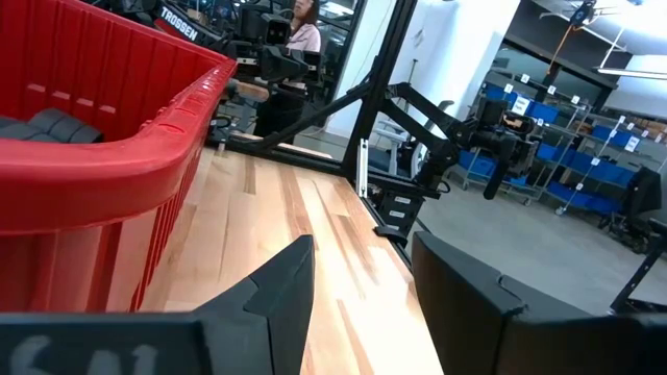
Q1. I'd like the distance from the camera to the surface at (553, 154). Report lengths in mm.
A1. I'd say 5663 mm.

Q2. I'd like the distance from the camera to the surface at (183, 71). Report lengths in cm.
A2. Maybe 54.6 cm.

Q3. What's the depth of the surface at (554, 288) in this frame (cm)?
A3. Approximately 299.5 cm.

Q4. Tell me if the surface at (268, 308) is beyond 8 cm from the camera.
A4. No.

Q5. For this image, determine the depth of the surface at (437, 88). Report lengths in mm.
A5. Approximately 4886 mm.

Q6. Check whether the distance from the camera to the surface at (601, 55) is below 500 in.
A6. Yes.

